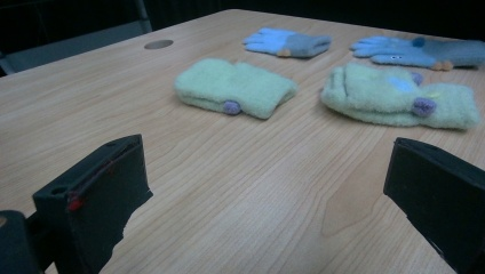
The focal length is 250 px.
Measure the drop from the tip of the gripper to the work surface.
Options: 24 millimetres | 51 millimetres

51 millimetres

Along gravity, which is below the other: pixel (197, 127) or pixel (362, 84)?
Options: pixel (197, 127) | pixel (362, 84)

pixel (197, 127)

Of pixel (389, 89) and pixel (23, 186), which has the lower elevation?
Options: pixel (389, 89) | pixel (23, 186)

pixel (23, 186)

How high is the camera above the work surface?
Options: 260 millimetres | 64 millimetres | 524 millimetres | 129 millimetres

129 millimetres

